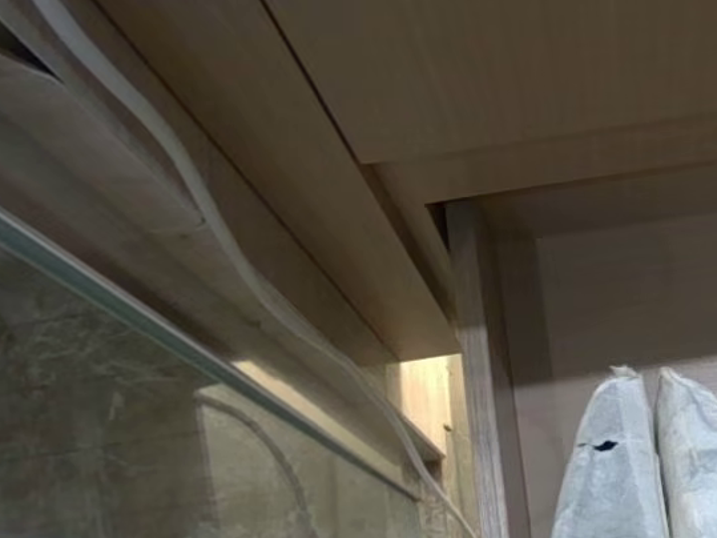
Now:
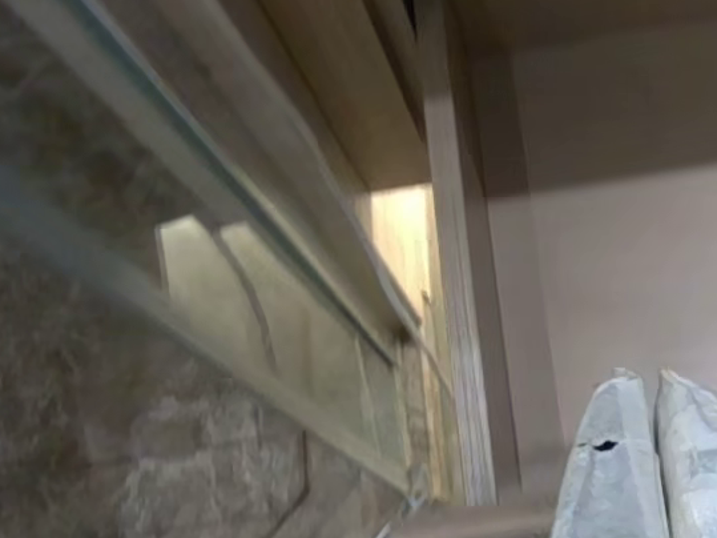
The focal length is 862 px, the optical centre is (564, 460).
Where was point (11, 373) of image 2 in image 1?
[49, 496]
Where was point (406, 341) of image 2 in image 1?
[430, 471]
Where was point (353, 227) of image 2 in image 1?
[388, 406]
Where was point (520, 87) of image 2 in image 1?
[548, 269]
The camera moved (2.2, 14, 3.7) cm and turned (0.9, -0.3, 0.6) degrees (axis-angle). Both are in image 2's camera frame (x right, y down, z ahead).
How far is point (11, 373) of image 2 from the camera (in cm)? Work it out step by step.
In image 1: (49, 496)
Lens distortion: small
With the camera's turn undone = (49, 496) rotated by (-0.9, 0.3, -0.6) degrees = (55, 515)
Parallax in y = 515 - 373 = 142 px
Pixels from centre = 515 - 460 = 55 px
Depth = (focal length * move down - pixels from centre * move ahead) / parallax = (862 * 14 - 55 * 3.7) / 142 = (12068 - 203.5) / 142 = 11864.5 / 142 = 83.6 cm
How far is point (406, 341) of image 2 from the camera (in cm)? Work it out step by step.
In image 1: (430, 471)
Lens distortion: small
With the camera's turn undone = (430, 471) rotated by (-0.9, 0.3, -0.6) degrees = (435, 486)
Parallax in y = 486 - 341 = 145 px
Pixels from centre = 486 - 460 = 26 px
Depth = (focal length * move down - pixels from centre * move ahead) / parallax = (862 * 14 - 26 * 3.7) / 145 = (12068 - 96.2) / 145 = 11971.8 / 145 = 82.6 cm
